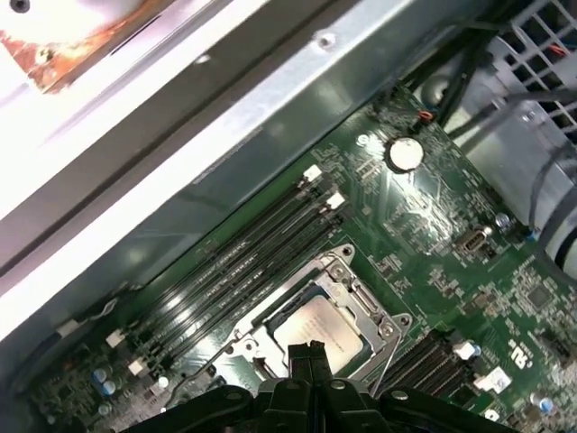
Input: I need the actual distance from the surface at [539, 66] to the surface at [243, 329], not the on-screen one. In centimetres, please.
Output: 23.8 centimetres
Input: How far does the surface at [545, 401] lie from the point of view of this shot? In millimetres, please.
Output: 216 millimetres
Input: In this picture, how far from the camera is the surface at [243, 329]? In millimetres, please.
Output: 217 millimetres
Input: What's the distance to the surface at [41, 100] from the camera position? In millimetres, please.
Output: 244 millimetres
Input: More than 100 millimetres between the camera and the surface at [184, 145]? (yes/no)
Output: no
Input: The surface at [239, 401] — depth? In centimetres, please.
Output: 9.9 centimetres
